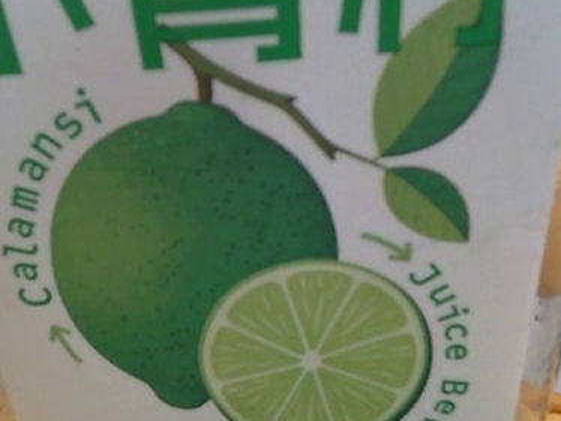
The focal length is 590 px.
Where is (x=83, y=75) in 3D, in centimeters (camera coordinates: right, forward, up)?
(-1.6, 4.6, 1.1)

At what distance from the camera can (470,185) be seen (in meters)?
0.049

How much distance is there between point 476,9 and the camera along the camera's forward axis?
43 millimetres

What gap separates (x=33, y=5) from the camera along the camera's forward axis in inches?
1.73

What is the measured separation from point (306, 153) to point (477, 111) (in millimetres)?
14

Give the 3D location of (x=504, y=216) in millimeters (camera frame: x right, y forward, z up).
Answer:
(19, 50, 0)

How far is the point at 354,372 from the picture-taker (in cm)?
5.8

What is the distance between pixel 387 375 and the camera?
0.190 ft

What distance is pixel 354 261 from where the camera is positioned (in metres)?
0.052

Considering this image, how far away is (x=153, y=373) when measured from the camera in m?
0.058

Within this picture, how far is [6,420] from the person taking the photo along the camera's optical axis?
0.067 m

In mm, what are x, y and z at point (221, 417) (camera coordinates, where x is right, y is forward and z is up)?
(-6, 61, -21)

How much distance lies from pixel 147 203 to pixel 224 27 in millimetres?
16

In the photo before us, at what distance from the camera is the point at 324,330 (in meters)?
0.056

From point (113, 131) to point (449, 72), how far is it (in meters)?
0.027
